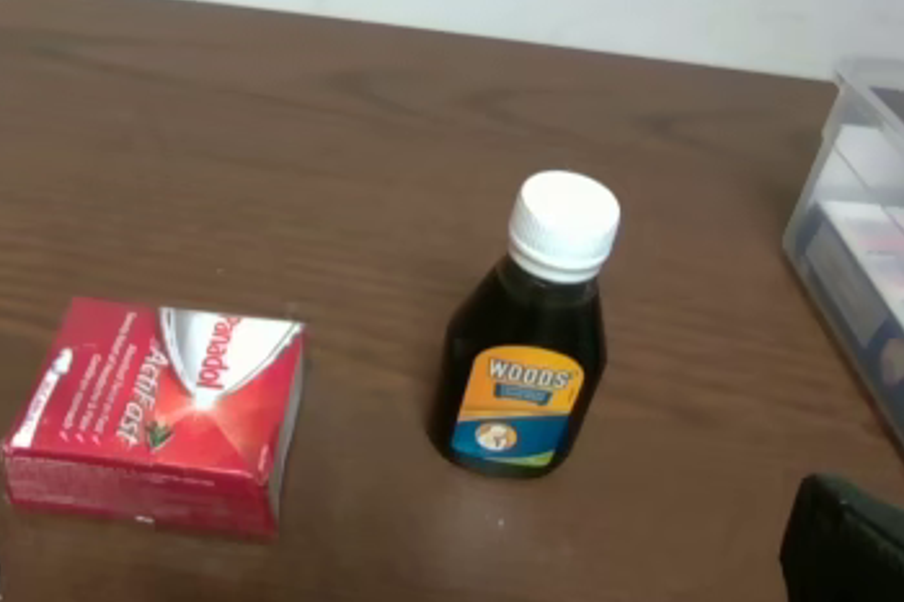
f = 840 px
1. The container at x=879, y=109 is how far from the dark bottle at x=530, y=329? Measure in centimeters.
Straight line: 20.4 centimeters.
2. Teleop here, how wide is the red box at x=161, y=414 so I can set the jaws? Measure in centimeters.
About 8.4 centimeters.
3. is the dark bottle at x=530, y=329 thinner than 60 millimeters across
Yes.
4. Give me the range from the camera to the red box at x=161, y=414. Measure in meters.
Around 0.266 meters.
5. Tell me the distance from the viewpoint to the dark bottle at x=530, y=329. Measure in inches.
Somewhere near 10.1 inches.
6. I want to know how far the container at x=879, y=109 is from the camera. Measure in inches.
Depth: 13.7 inches.
